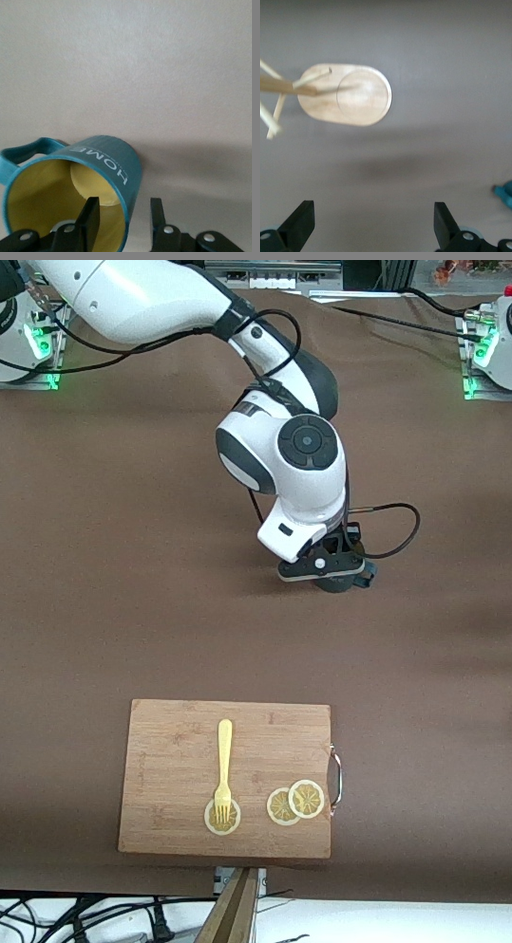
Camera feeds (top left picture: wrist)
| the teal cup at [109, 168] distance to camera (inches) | 6.1 |
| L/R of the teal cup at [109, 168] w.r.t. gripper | left |
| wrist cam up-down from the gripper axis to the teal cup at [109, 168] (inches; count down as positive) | -1.3 |
